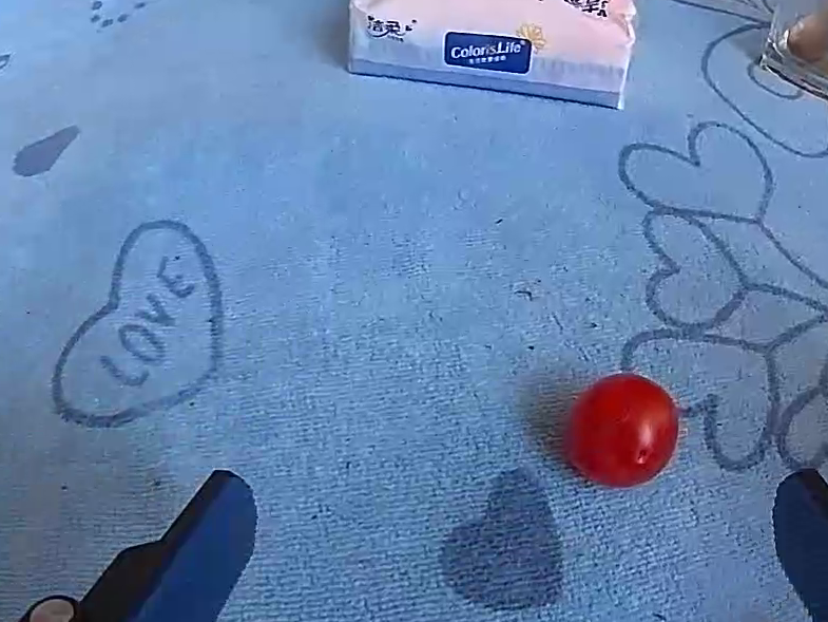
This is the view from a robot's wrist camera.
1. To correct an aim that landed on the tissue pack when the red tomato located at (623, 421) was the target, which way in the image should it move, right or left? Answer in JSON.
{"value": "right"}
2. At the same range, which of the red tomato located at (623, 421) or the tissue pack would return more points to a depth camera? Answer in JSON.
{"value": "the tissue pack"}
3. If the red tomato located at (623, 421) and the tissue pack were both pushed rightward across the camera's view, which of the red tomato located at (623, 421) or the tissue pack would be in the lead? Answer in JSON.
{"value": "the red tomato"}
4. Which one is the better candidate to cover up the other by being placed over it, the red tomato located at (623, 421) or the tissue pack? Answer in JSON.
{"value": "the tissue pack"}
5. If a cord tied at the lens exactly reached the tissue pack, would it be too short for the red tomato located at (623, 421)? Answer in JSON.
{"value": "no"}
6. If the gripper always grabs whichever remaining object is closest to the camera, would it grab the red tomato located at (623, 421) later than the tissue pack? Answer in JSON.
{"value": "no"}
